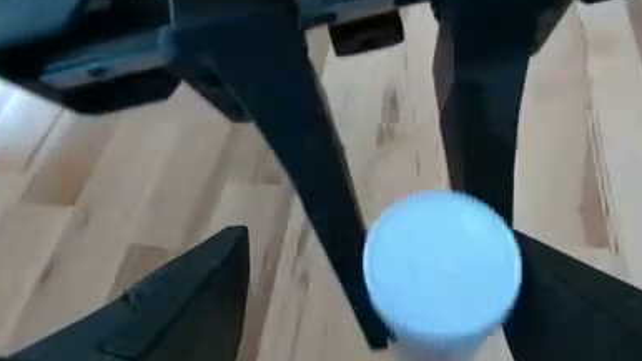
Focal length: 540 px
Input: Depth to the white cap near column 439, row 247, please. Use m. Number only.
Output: 0.090
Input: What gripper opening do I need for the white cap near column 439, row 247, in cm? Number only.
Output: 2.6
